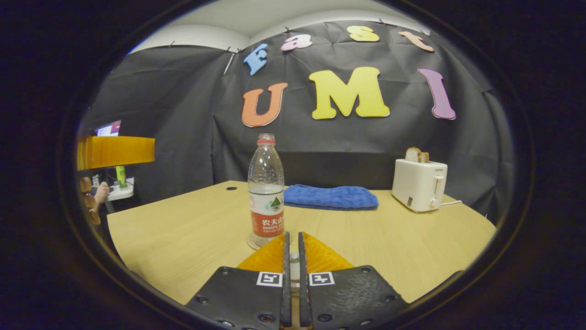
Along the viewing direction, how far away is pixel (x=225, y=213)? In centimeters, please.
41.3 centimeters.
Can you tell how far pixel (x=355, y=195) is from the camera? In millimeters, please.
477 millimeters.
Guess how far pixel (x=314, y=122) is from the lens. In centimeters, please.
69.3 centimeters.
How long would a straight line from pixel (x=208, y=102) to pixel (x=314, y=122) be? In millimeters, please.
719 millimeters.
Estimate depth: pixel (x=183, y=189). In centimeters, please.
83.4 centimeters.
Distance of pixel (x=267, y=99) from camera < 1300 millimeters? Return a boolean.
True
